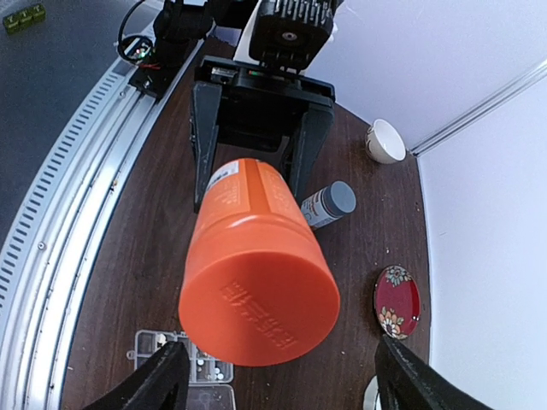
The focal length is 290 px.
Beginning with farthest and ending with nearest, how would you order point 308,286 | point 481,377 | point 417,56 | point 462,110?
1. point 462,110
2. point 417,56
3. point 481,377
4. point 308,286

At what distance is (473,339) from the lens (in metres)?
0.506

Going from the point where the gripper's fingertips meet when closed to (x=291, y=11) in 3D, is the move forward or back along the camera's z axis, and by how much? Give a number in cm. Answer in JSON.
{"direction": "forward", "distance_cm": 1.8}

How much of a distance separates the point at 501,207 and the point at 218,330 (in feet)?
2.462

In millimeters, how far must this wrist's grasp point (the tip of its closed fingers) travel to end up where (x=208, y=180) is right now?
105

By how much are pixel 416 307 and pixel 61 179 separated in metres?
0.702

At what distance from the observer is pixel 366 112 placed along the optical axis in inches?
31.82

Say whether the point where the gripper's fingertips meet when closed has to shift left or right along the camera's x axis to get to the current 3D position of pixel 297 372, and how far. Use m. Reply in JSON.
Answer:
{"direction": "right", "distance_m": 0.029}

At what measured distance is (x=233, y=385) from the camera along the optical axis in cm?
34.2

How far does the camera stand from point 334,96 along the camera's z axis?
0.198 metres

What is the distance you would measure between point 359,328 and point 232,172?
0.459m

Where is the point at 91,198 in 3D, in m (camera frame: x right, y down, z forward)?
(-0.253, -0.006, 0.338)

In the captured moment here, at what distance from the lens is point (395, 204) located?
0.684m

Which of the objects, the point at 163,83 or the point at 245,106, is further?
the point at 163,83

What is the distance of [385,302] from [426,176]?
1.564 ft

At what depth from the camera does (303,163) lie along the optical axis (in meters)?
0.177

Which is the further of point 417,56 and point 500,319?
point 417,56

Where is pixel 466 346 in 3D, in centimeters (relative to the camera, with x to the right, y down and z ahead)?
(43.4, 33.0, 51.3)

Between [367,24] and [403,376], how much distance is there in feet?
2.334

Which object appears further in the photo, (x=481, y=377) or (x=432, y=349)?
(x=432, y=349)

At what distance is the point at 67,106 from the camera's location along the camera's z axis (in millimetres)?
356

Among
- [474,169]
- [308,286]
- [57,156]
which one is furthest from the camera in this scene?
[474,169]

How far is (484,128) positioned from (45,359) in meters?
1.060

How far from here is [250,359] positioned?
8.7 cm

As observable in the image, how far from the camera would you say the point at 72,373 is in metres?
0.244

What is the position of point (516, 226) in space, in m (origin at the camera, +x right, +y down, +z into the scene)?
(0.558, 0.056, 0.515)

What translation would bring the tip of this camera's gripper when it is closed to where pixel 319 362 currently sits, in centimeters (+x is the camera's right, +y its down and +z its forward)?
(6.6, 20.5, 32.7)
